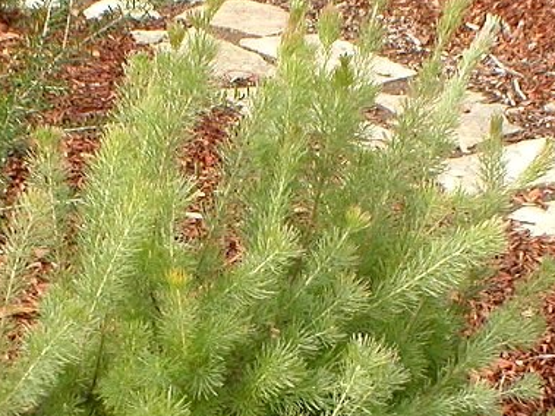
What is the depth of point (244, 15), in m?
6.066
